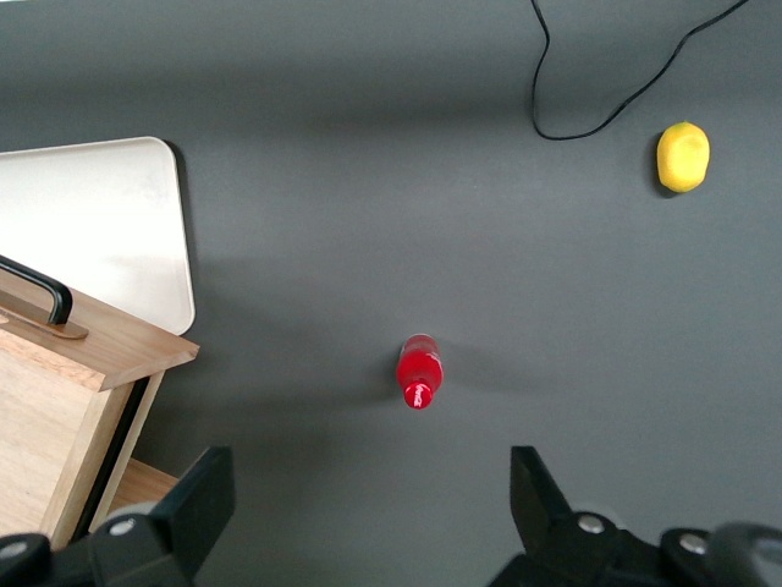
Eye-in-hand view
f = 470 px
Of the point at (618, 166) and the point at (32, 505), the point at (32, 505) is higher.
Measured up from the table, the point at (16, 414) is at 207 mm.
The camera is 623 mm above the table.
